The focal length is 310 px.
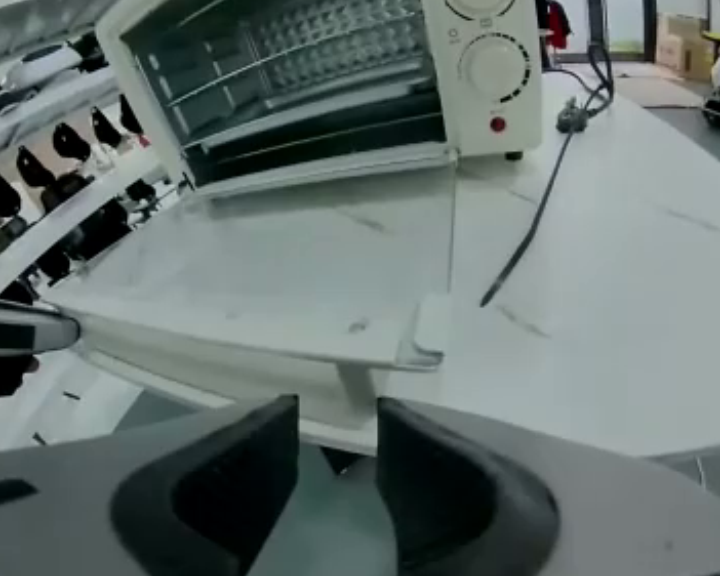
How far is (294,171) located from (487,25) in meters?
0.21

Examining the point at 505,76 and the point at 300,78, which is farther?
the point at 300,78

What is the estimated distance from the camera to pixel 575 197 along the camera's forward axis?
0.20 m

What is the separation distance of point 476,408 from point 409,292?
74 mm

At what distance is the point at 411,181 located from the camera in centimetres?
27.2

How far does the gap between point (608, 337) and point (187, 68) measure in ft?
1.62

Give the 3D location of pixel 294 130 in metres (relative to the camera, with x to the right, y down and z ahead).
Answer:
(-0.076, -0.184, 0.326)

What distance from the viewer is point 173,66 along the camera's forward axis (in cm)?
28.8

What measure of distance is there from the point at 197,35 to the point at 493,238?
0.45 meters

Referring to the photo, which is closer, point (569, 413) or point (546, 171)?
point (569, 413)

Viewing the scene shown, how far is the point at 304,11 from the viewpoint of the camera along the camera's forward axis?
348mm

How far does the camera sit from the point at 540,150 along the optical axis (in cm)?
25.7

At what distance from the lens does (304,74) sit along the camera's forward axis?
0.43m

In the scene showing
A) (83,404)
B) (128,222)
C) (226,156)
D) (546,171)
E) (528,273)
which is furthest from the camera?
(128,222)

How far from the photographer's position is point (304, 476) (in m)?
0.78

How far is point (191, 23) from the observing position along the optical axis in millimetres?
264

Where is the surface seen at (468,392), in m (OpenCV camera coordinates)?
(0.048, 0.047, 0.132)

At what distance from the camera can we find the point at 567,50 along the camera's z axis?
2930 millimetres

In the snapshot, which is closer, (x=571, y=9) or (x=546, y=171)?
(x=546, y=171)

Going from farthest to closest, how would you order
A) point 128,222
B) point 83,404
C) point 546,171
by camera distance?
point 128,222 > point 83,404 > point 546,171

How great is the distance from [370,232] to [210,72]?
355 mm

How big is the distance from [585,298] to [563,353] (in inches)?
1.45

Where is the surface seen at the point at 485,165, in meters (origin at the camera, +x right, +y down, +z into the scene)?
(0.118, -0.112, 0.263)
